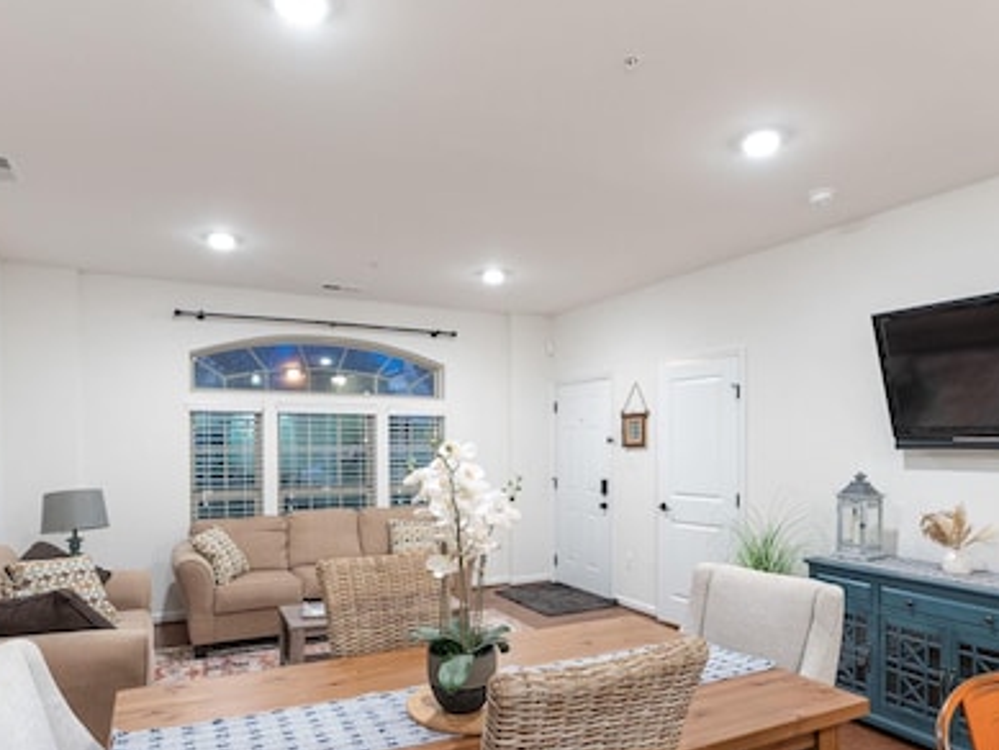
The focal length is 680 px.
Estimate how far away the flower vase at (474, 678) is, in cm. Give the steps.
Edges: (426, 667), (497, 667)
Actual span ≈ 17.1 cm
Span in the image = 497 - 426 = 71 px
Distance = focal length × actual span / span in the image = 680 × 17.1 / 71 = 163.8 cm
